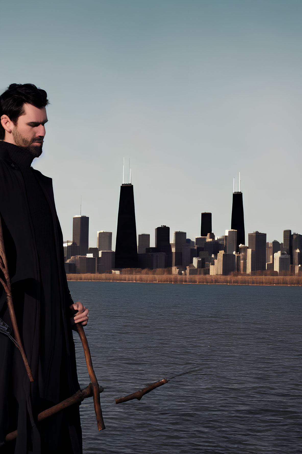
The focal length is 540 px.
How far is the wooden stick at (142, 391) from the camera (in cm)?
303.3
